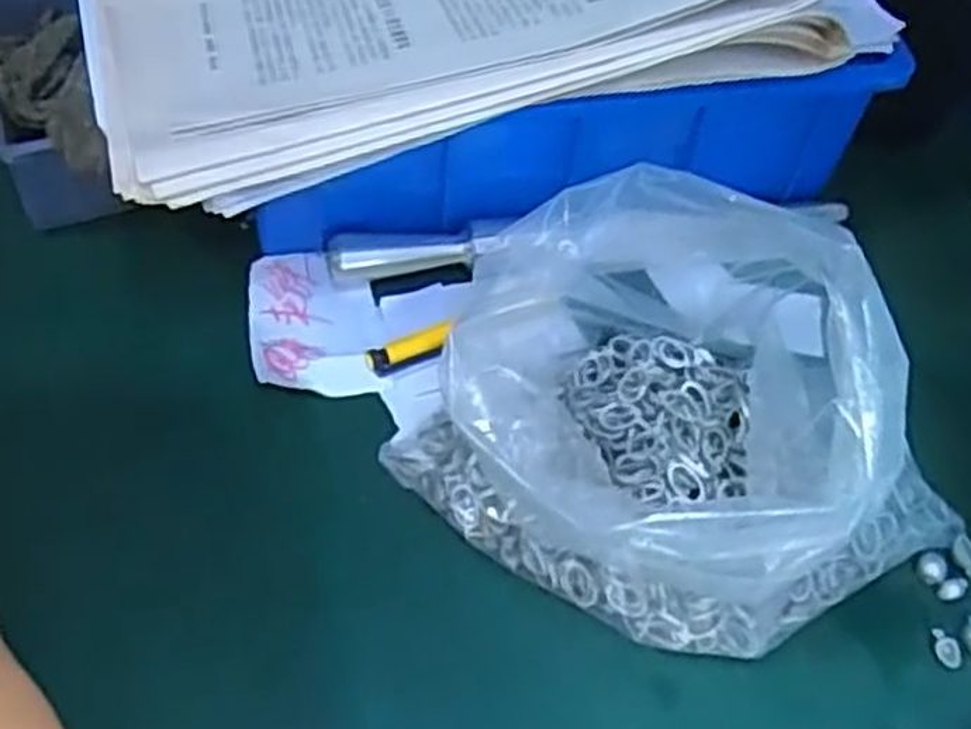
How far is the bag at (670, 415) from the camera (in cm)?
34.8
